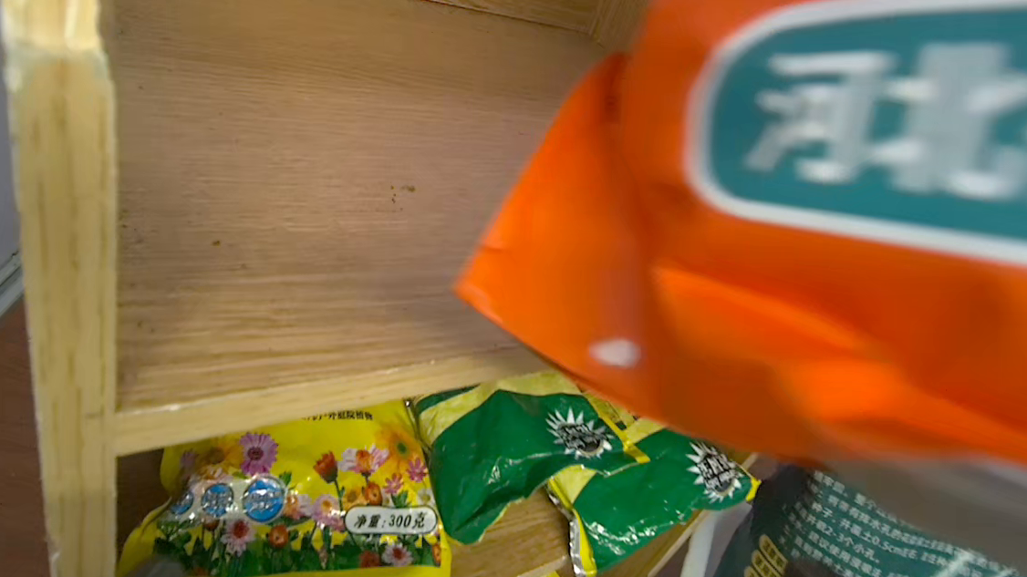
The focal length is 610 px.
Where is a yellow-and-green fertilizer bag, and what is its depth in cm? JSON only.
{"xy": [299, 514], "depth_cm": 23.5}
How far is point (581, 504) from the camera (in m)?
0.28
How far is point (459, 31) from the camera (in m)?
0.34
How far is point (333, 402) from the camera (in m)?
0.13
